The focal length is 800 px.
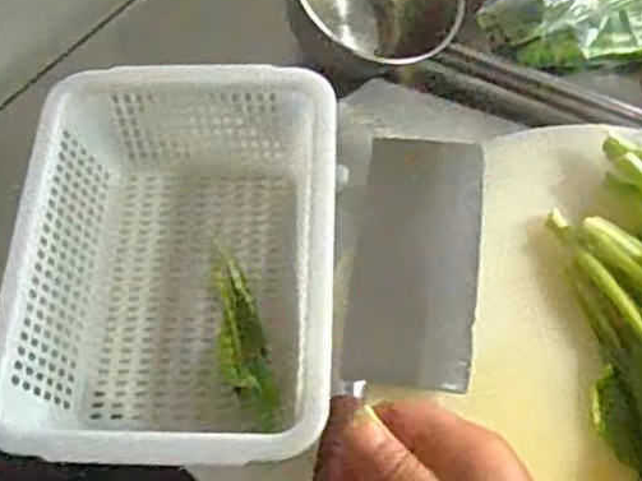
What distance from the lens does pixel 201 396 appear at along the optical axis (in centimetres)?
58.5

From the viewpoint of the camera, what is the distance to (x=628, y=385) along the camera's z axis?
516mm

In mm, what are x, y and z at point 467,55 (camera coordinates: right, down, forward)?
(128, -161, 698)

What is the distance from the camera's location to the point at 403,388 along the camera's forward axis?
1.712 ft

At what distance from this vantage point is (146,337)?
0.62 m

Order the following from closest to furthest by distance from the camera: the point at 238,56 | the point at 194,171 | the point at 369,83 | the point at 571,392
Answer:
the point at 571,392 < the point at 194,171 < the point at 369,83 < the point at 238,56

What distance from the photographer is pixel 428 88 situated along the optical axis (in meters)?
0.73

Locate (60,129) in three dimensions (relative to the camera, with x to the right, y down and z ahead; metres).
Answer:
(-0.203, -0.087, 0.614)

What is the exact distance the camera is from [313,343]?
52.1 centimetres

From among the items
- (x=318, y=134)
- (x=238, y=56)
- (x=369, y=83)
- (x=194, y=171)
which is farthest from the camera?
(x=238, y=56)

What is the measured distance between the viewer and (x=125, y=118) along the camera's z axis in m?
0.65

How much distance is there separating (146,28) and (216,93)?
0.25 metres

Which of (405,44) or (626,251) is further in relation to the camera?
(405,44)

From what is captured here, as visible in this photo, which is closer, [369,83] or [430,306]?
[430,306]

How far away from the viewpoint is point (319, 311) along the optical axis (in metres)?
0.53

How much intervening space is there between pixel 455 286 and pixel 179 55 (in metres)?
0.45

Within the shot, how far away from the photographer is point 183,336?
24.29 inches

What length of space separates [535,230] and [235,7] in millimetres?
438

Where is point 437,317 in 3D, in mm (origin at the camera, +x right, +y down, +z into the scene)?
(80, 53, 553)

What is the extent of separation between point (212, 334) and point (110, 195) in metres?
0.15

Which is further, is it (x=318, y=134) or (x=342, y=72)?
(x=342, y=72)

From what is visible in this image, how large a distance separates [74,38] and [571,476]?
2.058 feet

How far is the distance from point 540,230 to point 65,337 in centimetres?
35.7
